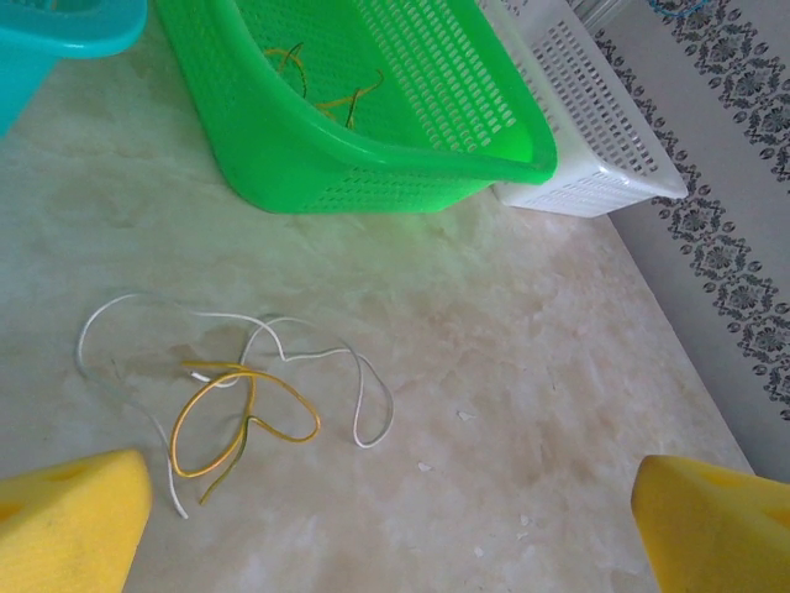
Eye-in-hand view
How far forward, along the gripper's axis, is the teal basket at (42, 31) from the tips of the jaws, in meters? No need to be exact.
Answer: 0.08 m or so.
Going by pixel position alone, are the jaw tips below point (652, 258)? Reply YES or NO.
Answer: YES.
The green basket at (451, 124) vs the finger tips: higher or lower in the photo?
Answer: The green basket at (451, 124) is higher in the photo.
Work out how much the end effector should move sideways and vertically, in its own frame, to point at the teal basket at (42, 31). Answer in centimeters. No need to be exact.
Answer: Shift 9 cm left and 8 cm up.
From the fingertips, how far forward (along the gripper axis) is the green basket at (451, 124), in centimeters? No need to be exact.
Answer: The green basket at (451, 124): 36 cm.
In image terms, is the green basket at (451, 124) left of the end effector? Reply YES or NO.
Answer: NO
